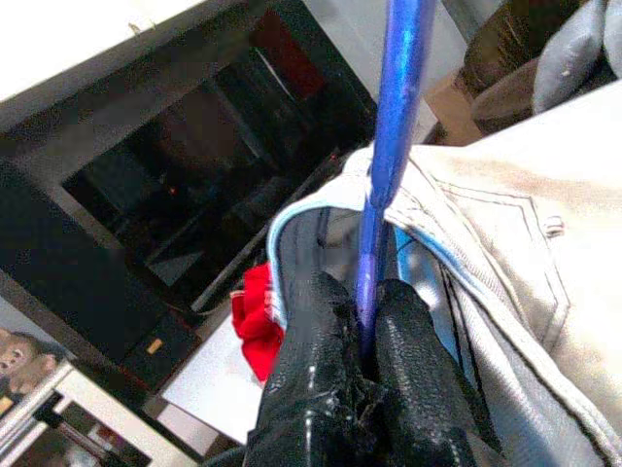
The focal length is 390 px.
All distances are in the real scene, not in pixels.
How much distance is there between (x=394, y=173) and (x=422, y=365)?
3.3 centimetres

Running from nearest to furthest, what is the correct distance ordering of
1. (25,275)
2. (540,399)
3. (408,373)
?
(408,373) < (540,399) < (25,275)

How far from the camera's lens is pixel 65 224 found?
0.93m

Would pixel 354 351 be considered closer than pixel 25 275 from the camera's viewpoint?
Yes

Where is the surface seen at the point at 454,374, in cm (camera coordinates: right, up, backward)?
(2.4, -2.4, -6.5)

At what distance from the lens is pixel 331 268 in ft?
0.46

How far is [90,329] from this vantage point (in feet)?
3.10

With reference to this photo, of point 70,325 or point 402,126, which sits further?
point 70,325

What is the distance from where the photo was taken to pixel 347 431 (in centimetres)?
5.6

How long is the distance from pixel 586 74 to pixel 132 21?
1.24 metres

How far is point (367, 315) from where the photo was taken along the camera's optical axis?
0.08 metres

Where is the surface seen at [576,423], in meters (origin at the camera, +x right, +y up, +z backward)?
(0.053, -0.039, -0.078)

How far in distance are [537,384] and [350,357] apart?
0.160 ft

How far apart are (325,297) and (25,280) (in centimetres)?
103.0

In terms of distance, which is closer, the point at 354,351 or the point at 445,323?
the point at 354,351

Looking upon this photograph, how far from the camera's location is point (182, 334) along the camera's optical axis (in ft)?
3.56

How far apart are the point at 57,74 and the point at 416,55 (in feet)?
3.73

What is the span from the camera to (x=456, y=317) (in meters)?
0.10

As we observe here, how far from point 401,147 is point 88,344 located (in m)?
1.08

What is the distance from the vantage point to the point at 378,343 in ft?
0.23

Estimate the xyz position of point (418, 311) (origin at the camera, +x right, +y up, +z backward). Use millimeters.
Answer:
(22, -17, -78)

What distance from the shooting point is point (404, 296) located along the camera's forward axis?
84 millimetres

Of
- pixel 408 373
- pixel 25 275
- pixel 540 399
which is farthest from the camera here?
pixel 25 275
